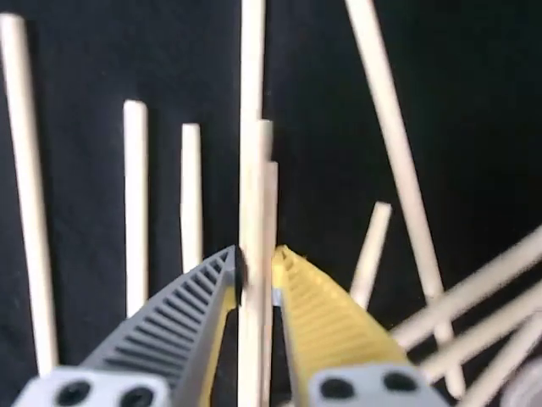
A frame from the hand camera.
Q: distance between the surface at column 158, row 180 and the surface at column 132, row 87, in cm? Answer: 2.3
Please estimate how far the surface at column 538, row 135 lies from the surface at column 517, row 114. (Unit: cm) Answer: 0.7
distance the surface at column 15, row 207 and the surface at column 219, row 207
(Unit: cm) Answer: 5.5
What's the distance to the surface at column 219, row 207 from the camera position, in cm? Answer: 10.1
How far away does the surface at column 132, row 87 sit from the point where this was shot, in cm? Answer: 9.2
